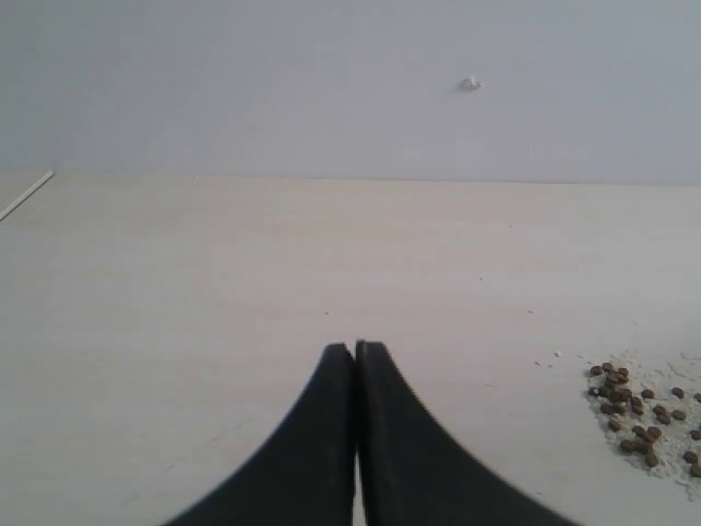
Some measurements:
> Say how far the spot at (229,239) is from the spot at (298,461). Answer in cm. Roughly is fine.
50 cm
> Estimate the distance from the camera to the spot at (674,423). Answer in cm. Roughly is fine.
36 cm
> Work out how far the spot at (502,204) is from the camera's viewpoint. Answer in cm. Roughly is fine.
66 cm
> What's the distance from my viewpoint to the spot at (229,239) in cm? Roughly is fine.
56 cm
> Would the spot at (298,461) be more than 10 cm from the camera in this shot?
no
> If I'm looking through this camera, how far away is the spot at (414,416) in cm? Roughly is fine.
8 cm
